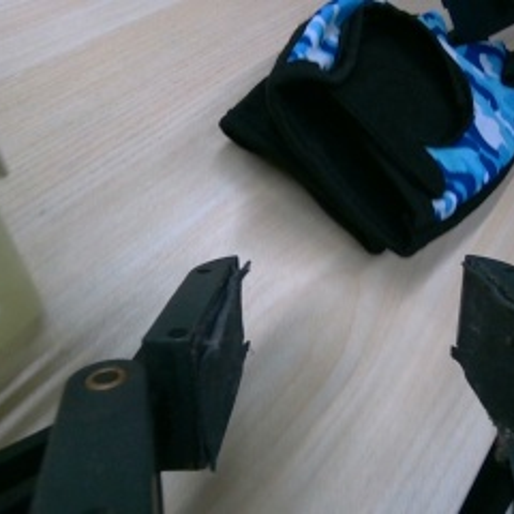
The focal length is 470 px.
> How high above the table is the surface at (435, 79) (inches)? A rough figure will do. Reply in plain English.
It's 1 in up.
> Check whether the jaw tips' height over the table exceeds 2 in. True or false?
False.
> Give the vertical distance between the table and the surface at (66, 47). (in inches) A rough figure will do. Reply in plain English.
It's 0 in up.
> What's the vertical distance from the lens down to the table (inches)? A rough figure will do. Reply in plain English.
The camera is at 5 in.
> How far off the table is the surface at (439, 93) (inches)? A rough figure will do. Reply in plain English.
It's 1 in up.
